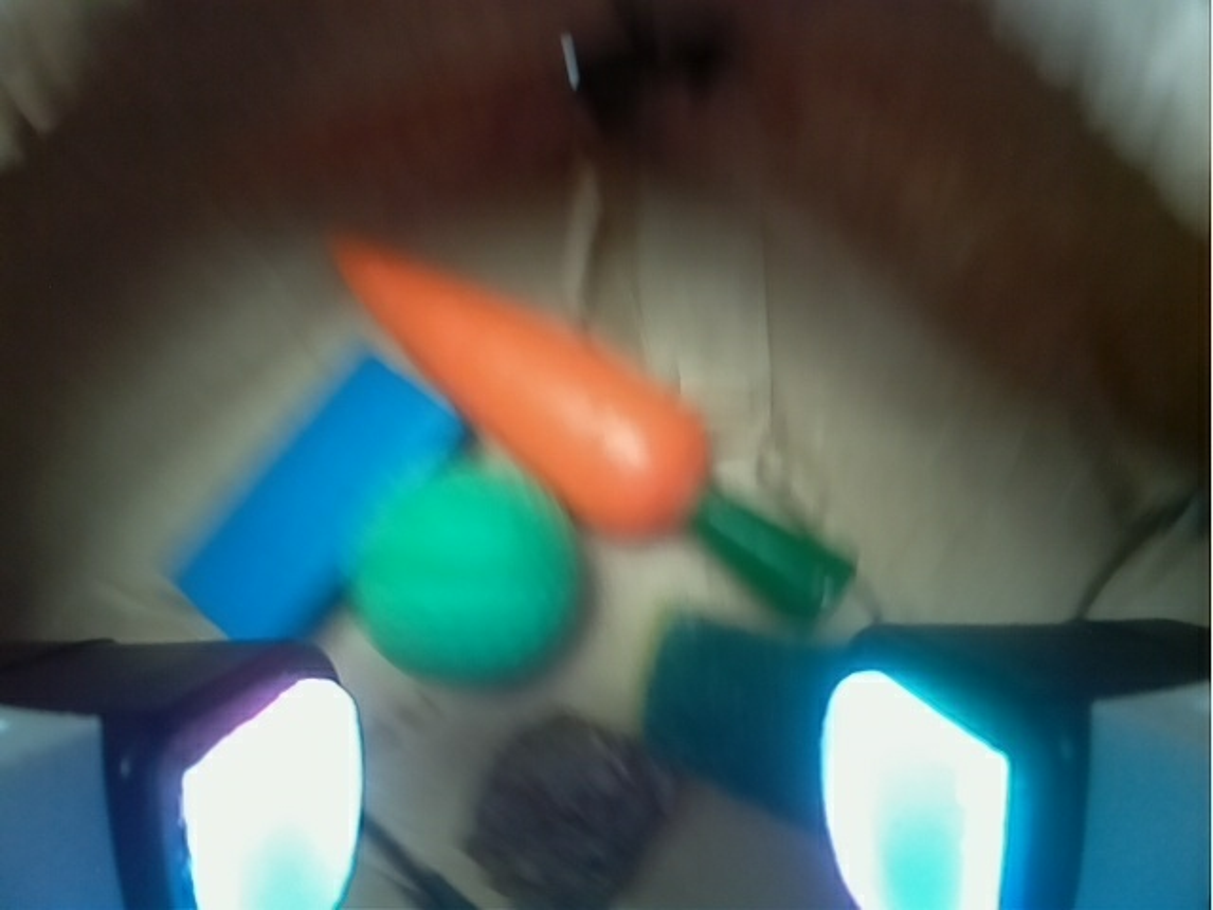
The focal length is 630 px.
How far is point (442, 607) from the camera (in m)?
0.105
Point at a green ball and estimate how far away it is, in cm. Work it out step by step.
Pixel: (469, 567)
Edges: (356, 562), (577, 587)
Span in the image = √((577 - 356)² + (587 - 562)²) = 222 px
Real span ≈ 4.0 cm
Distance from the camera = focal length · real span / span in the image = 630 · 4.0 / 222 = 11.4 cm
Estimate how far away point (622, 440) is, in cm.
11.7
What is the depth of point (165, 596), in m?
0.138
